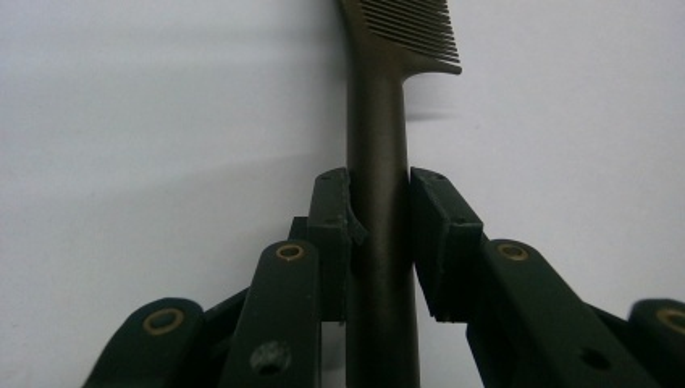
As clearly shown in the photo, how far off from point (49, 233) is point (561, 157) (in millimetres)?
200

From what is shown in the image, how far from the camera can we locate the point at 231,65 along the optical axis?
5.39 inches

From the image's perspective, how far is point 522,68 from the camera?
173 millimetres

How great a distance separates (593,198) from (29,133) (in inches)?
8.69

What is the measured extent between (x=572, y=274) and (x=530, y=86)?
90 mm

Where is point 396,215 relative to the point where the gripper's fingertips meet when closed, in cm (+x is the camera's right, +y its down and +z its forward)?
(0.4, -0.1, -2.2)

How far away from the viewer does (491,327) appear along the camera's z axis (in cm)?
6.8

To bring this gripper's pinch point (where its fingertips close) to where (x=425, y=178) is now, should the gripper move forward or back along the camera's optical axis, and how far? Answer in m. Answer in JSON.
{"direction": "back", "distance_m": 0.021}

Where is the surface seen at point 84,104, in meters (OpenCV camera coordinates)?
(-0.087, -0.030, 0.118)

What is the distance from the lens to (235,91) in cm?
13.4

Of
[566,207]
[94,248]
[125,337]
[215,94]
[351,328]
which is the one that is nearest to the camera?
[125,337]

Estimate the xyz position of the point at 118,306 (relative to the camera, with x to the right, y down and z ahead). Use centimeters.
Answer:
(-6.7, 3.4, 10.4)

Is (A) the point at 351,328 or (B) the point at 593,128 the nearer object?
(A) the point at 351,328

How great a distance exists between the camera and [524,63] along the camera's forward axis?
175 mm

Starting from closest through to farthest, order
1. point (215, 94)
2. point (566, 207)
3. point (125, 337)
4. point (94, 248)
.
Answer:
point (125, 337)
point (94, 248)
point (215, 94)
point (566, 207)

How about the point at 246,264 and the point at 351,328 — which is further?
the point at 246,264

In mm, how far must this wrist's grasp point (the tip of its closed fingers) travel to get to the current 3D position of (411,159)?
41

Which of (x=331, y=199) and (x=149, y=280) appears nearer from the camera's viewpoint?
(x=331, y=199)

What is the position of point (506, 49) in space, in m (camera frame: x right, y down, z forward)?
(0.084, -0.073, 0.175)

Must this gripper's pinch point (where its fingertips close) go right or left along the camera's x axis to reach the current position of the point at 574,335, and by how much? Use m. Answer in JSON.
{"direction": "right", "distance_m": 0.023}

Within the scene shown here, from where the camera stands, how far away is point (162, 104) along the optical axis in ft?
0.411

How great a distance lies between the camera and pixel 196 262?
0.368 feet

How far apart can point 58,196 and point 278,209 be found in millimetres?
68

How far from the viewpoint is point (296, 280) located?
0.063 meters

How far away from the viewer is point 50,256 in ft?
0.337

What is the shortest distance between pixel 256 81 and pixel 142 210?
2.49 inches

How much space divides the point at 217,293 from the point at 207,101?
0.229 ft
